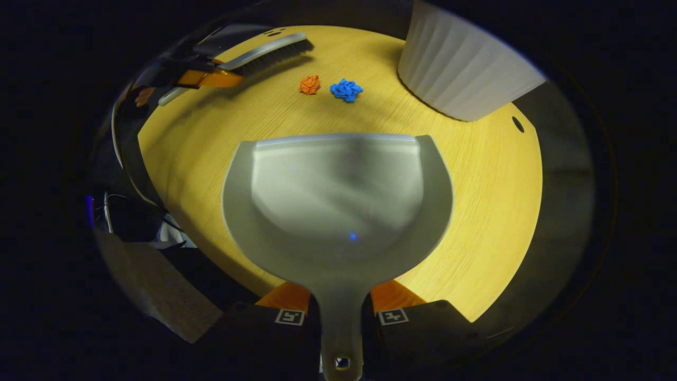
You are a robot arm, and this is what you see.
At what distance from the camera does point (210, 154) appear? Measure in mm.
209 mm.

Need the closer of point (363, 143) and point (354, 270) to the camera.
Point (354, 270).

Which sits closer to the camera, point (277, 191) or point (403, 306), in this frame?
Point (403, 306).

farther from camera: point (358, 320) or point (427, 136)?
Point (427, 136).

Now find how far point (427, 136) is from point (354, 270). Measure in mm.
165 mm.

